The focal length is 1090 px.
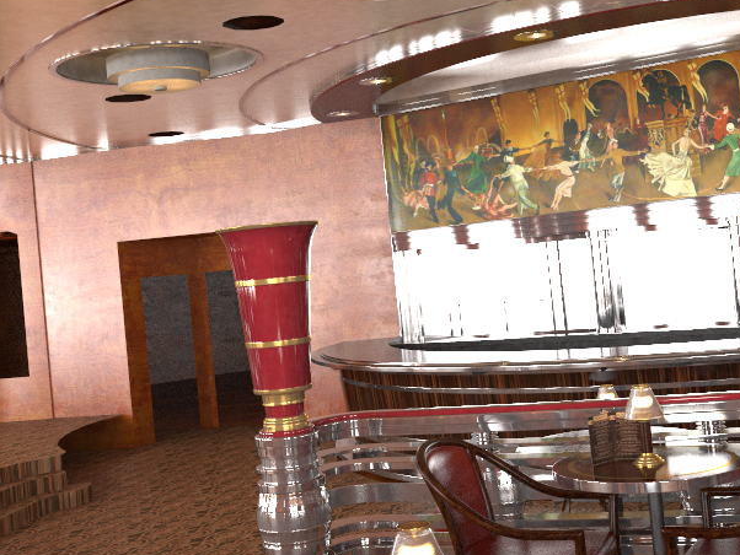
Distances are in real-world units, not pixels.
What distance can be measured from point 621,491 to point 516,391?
5058 mm

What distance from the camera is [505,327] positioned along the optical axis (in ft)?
38.8

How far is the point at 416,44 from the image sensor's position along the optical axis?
345 inches

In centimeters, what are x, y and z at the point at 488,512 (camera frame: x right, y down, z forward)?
(42, 83, 387)

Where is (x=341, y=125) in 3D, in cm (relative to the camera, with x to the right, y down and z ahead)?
(-33, -173, 1238)

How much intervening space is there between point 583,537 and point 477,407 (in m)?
0.89

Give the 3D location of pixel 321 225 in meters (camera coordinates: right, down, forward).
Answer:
(-0.55, -0.60, 12.53)

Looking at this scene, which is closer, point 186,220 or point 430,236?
point 430,236

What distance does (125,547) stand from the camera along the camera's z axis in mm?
8036

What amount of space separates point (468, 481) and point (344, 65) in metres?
6.11

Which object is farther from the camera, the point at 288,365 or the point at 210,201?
the point at 210,201

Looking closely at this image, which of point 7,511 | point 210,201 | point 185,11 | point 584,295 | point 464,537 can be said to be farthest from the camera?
point 210,201

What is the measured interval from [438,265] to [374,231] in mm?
821

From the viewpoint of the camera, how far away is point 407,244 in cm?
1221

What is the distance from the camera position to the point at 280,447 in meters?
3.97

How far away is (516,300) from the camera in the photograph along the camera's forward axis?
1173cm

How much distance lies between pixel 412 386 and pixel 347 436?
486 cm

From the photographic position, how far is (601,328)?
10998 millimetres

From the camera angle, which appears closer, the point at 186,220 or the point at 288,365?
the point at 288,365

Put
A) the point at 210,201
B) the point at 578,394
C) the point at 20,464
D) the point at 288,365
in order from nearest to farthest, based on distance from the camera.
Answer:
the point at 288,365 → the point at 578,394 → the point at 20,464 → the point at 210,201

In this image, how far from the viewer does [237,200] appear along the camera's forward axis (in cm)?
1291

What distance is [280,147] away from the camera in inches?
504

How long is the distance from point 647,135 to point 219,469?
17.6 feet
